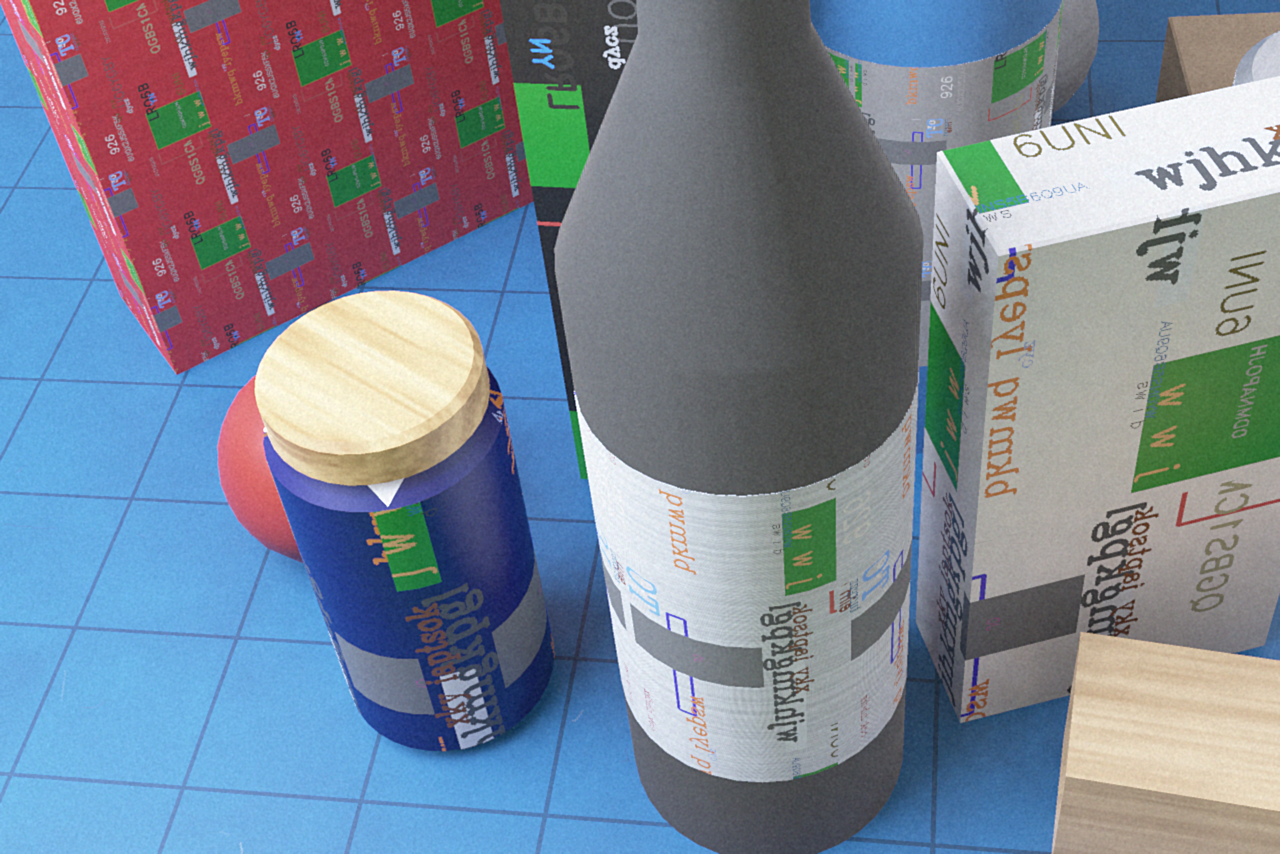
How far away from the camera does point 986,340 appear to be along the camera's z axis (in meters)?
0.39

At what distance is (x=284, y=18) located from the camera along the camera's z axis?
559 mm

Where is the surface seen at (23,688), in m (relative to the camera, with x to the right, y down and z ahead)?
(-0.187, 0.079, 0.531)

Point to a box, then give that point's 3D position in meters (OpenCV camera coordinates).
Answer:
[1102, 394], at (0.107, -0.008, 0.406)

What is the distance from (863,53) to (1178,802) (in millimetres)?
205

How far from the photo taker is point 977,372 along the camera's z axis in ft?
1.31

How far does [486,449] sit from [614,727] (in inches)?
4.46

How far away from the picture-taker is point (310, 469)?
1.366 feet

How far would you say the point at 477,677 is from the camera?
47.5 cm

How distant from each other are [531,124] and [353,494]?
0.11 metres

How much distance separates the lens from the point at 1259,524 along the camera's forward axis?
0.46 metres

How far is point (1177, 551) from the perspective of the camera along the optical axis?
18.02 inches

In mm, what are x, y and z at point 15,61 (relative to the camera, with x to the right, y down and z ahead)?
(-274, -161, 767)

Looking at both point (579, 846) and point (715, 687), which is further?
point (579, 846)

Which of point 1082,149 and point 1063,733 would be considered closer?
point 1082,149

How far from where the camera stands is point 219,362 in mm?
623

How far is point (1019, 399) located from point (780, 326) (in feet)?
0.30

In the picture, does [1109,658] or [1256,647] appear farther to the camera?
[1256,647]
